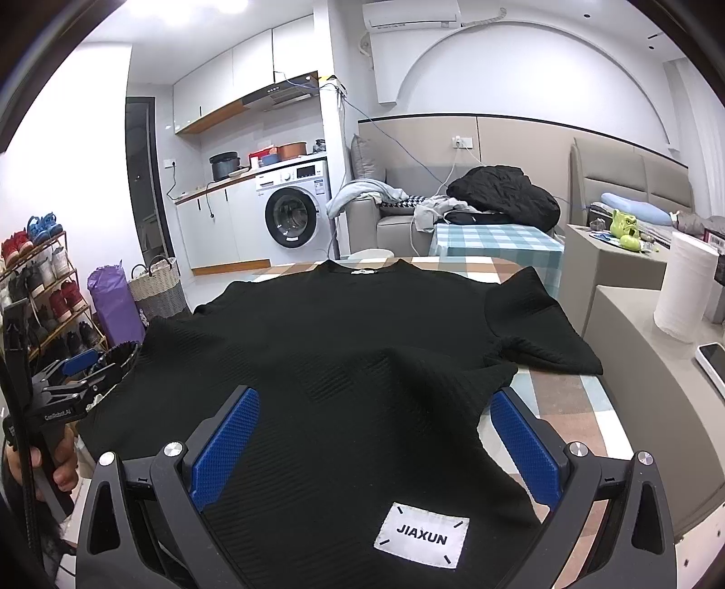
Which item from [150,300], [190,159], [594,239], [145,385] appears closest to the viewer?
[145,385]

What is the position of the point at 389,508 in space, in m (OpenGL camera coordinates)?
(0.012, -0.132, -0.155)

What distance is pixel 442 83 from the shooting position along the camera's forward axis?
1.938 metres

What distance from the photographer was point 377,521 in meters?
0.146

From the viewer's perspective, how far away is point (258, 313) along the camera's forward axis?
1.508 feet

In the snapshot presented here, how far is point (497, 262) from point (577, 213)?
7.823ft

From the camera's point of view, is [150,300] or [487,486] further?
[150,300]

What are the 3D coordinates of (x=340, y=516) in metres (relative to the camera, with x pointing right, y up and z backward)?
(-0.022, -0.138, -0.151)

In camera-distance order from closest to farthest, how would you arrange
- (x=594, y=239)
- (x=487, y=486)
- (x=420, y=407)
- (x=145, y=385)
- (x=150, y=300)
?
(x=487, y=486) < (x=420, y=407) < (x=145, y=385) < (x=594, y=239) < (x=150, y=300)

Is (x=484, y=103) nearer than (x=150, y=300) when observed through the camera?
No

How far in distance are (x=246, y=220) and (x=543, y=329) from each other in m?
2.790

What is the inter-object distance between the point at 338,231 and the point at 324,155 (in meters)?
0.699

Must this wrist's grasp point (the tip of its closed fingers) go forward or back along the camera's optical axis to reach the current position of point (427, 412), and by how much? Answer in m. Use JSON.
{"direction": "forward", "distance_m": 0.082}

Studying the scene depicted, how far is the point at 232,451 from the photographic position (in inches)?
3.26

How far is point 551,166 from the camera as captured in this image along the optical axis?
2034 mm

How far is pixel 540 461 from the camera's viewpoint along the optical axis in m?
0.066

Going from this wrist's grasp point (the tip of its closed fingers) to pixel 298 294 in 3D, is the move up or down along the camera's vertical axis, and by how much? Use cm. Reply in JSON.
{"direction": "up", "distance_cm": 7.5}

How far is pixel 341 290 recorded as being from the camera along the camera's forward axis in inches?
20.54

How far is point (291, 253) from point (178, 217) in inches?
66.28

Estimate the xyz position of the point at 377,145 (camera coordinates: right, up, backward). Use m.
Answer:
(0.050, 1.660, -2.356)

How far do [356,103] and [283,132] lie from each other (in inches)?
34.95

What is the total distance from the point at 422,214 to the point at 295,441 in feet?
5.793

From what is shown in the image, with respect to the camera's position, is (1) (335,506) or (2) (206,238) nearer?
(1) (335,506)

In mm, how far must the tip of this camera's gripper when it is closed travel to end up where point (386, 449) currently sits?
101

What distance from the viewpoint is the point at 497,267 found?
58.4cm

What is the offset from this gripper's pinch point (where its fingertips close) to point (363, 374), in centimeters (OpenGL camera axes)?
(-1.0, -2.6, -14.9)

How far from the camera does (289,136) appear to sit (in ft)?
8.145
